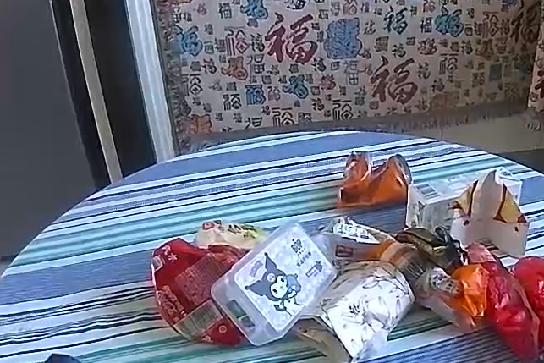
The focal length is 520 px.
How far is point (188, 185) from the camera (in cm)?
61.7
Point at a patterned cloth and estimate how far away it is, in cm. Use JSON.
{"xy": [379, 17], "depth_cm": 112.2}
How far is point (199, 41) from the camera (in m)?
1.101
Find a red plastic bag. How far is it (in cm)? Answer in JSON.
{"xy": [540, 296], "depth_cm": 36.7}
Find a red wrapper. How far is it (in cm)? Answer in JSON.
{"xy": [186, 281], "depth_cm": 39.5}
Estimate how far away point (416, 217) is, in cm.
49.4
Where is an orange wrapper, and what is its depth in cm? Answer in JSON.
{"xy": [368, 179], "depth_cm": 54.0}
